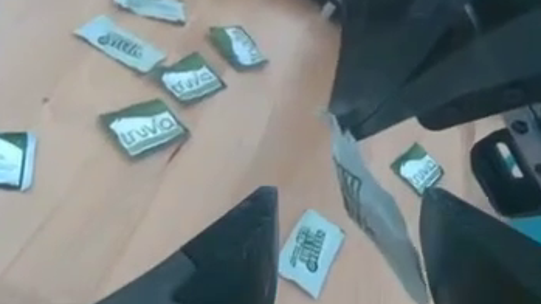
Input: Work out whether the loose sachets near <141, 127> or the spot at <42, 303> is the more distant one.
Output: loose sachets near <141, 127>
Input: Let me check the distance from the loose sachets near <141, 127> to the spot at <148, 286>. In centimeters, please. Just the number.
Output: 28.7
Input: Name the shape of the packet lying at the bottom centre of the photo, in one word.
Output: Rectangular
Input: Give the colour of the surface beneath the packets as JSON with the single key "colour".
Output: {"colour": "light brown"}
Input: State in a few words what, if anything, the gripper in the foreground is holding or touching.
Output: Possibly touching a pale packet
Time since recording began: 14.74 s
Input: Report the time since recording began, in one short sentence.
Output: The time since recording began is 14.74 s.
